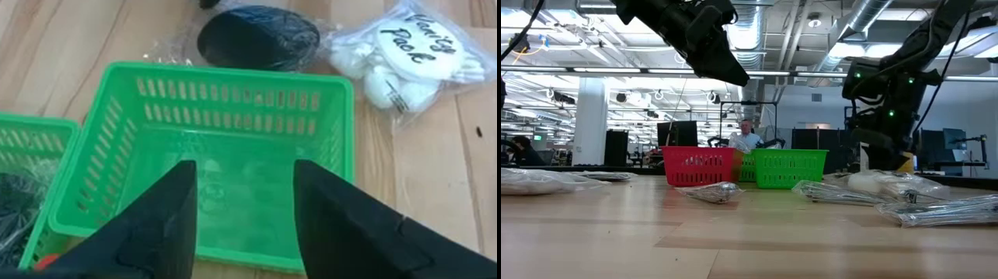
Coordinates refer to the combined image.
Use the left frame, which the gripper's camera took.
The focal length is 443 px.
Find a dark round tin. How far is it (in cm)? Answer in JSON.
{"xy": [257, 37], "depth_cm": 34.8}
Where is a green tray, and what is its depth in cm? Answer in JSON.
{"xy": [222, 177], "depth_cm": 29.1}
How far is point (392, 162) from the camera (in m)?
0.28
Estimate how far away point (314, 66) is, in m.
0.34
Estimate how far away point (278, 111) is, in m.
0.28
